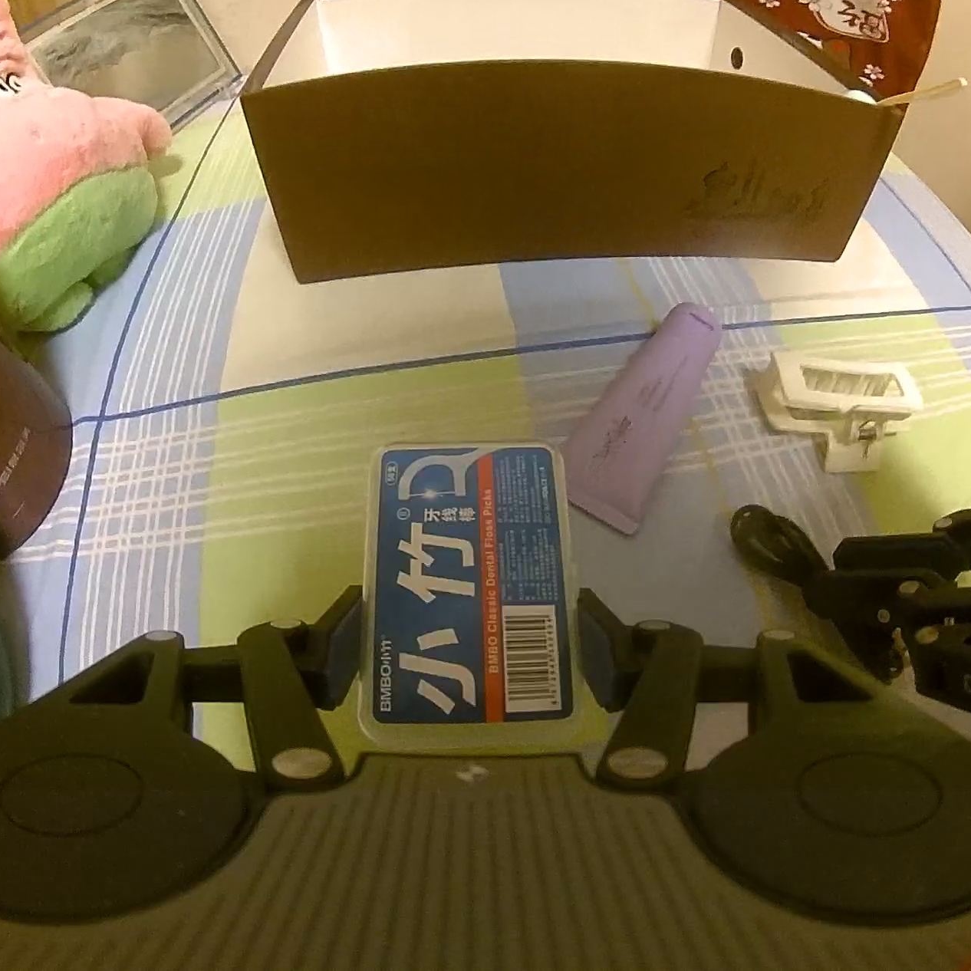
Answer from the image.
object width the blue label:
1.8 inches
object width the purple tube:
1.4 inches
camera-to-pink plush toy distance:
8.4 inches
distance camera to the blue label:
5.1 inches
